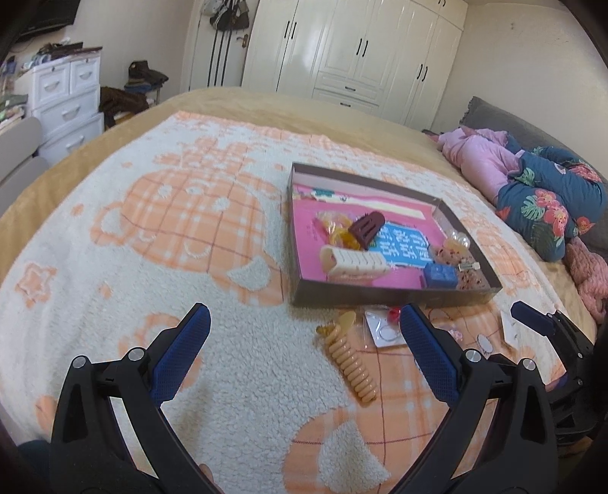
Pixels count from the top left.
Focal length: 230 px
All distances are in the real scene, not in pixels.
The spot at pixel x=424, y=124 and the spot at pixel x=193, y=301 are 3.155 metres apart.
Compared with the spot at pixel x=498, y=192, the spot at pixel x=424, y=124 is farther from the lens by 1.765 metres.
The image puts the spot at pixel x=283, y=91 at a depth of 2.170 metres.
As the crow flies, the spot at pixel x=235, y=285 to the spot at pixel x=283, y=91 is 2.596 metres.
